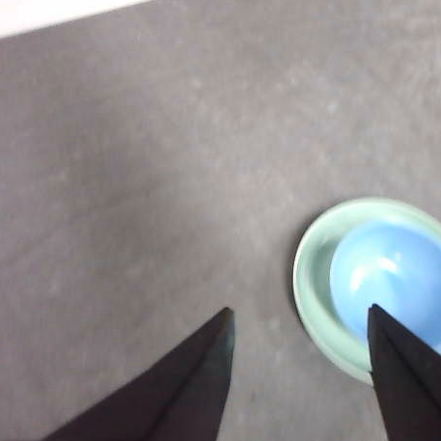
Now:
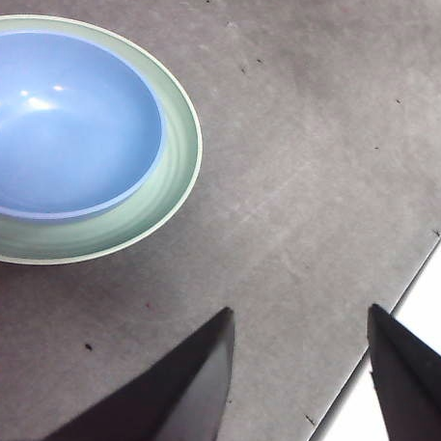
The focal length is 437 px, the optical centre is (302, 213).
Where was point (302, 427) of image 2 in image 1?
out of view
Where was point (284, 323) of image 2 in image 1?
out of view
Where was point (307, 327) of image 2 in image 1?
out of view
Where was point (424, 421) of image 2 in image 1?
on the gripper
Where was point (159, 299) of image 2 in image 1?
out of view
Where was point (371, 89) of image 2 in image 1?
out of view
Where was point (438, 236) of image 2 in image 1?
out of view
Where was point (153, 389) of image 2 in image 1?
on the gripper
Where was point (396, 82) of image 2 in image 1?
out of view
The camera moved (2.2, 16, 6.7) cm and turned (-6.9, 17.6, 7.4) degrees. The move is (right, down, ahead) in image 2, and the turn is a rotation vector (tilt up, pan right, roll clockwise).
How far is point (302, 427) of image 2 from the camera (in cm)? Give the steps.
Same point in image 1: out of view, so can't triangulate
Depth ≈ 31.0 cm
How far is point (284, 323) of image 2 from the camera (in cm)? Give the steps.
Same point in image 1: out of view, so can't triangulate
Depth ≈ 33.6 cm
